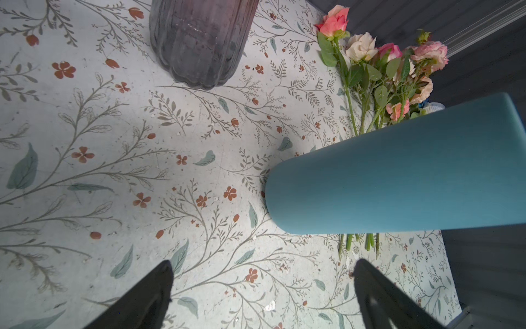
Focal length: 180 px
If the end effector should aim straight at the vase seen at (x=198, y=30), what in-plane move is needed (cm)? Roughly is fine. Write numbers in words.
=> six centimetres left and eleven centimetres up
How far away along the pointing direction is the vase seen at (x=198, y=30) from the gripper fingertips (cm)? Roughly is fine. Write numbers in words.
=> fourteen centimetres
